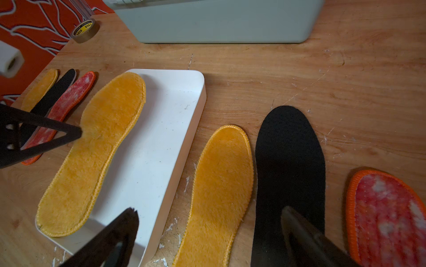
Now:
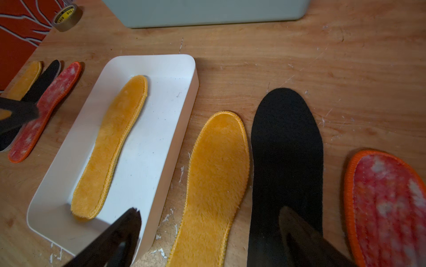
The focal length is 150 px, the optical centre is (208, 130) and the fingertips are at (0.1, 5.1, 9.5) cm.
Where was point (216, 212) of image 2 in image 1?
[220, 224]
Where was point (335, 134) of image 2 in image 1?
[337, 152]
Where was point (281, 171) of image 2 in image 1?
[284, 185]
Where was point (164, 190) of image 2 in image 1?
[170, 199]
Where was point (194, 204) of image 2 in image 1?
[198, 214]
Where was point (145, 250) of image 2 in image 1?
[148, 259]
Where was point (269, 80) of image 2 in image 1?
[274, 98]
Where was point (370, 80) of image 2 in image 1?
[370, 102]
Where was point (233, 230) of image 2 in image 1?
[236, 243]
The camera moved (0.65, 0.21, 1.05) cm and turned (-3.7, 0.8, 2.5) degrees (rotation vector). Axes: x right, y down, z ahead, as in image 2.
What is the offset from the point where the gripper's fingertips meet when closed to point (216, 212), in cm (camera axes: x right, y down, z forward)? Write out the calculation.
In image 1: (220, 224)
Lens distortion: small
Without the rotation = (220, 224) rotated by (3.7, -0.8, -2.5) degrees = (221, 210)
Parallax in x = 221 - 216 = 5 px, too small to triangulate
Depth ≈ 18.1 cm
Right of the camera ≈ 1.0 cm
Down from the camera ≈ 9.3 cm
From the fingertips = (right, down, depth) - fingertips = (1.0, 9.3, 18.1) - (0.1, 5.1, 9.5) = (0.9, 4.2, 8.6) cm
Between the fingers? no
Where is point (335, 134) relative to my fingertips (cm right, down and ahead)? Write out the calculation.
In image 1: (337, 152)
Lens distortion: small
Without the rotation = (337, 152) rotated by (3.7, -0.8, -2.5) degrees = (333, 137)
Parallax in y = 137 - 134 = 3 px, too small to triangulate
Depth ≈ 18.3 cm
Right of the camera = (x - centre x) × depth / focal length = (335 - 208) × 18.3 / 150 = 15.5 cm
Down from the camera = (y - centre y) × depth / focal length = (134 - 130) × 18.3 / 150 = 0.5 cm
From the fingertips = (right, down, depth) - fingertips = (15.5, 0.5, 18.3) - (0.1, 5.1, 9.5) = (15.4, -4.6, 8.8) cm
Between the fingers? no
